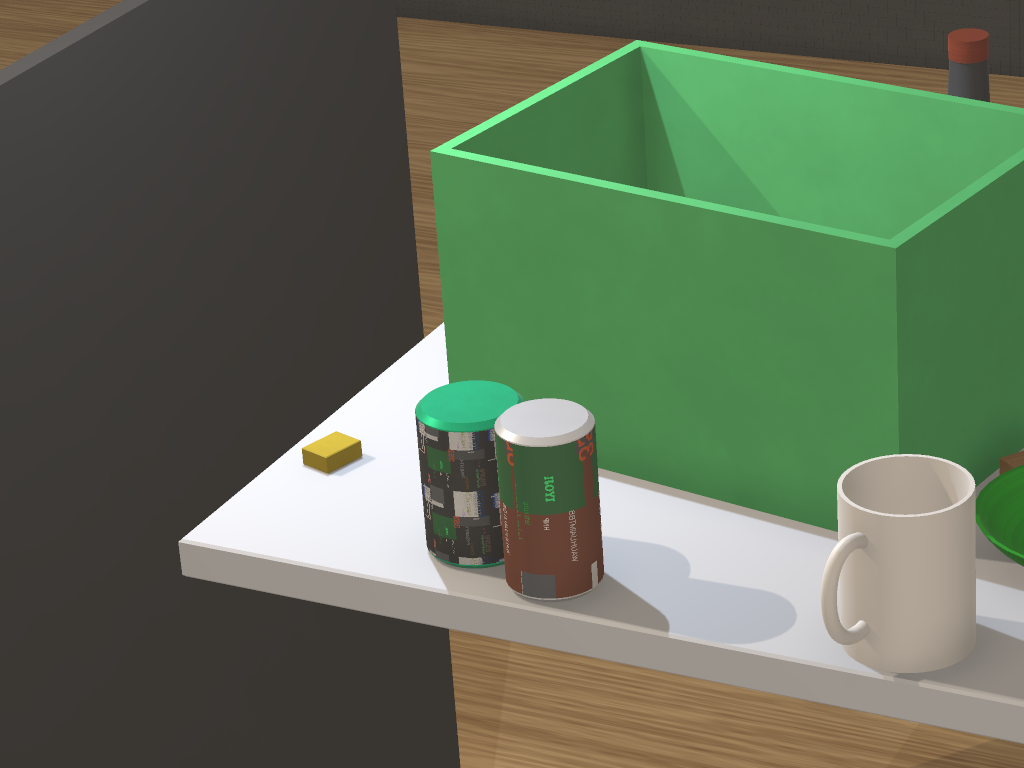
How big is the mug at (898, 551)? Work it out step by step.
Real size ~ 13.9 cm
Edge pixels: (898, 454), (898, 672)
Size in pixels = 672 - 454 = 218 px
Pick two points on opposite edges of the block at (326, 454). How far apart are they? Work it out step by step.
Real size ~ 4.1 cm
Edge pixels: (307, 464), (357, 439)
Size in pixels = sqrt((357 - 307)**2 + (464 - 439)**2) = 56 px
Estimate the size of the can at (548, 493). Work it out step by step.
Real size ~ 13.4 cm
Edge pixels: (542, 399), (557, 601)
Size in pixels = sqrt((557 - 542)**2 + (601 - 399)**2) = 203 px
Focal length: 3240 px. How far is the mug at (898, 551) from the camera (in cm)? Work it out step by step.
Distance from the camera = focal length * real size / size in pixels = 3240 * 13.9 / 218 = 206.6 cm
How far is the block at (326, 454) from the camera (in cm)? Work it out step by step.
Distance from the camera = focal length * real size / size in pixels = 3240 * 4.1 / 56 = 237.2 cm
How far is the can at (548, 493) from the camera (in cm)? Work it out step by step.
Distance from the camera = focal length * real size / size in pixels = 3240 * 13.4 / 203 = 213.9 cm
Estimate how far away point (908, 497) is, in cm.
207.6
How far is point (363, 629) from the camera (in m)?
3.08
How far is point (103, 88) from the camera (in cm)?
255.9
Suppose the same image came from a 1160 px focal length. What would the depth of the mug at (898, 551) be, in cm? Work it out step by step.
Distance from the camera = focal length * real size / size in pixels = 1160 * 13.9 / 218 = 74.0 cm
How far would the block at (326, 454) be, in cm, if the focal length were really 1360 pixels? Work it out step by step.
Distance from the camera = focal length * real size / size in pixels = 1360 * 4.1 / 56 = 99.6 cm
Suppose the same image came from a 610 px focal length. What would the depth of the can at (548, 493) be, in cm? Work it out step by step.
Distance from the camera = focal length * real size / size in pixels = 610 * 13.4 / 203 = 40.3 cm
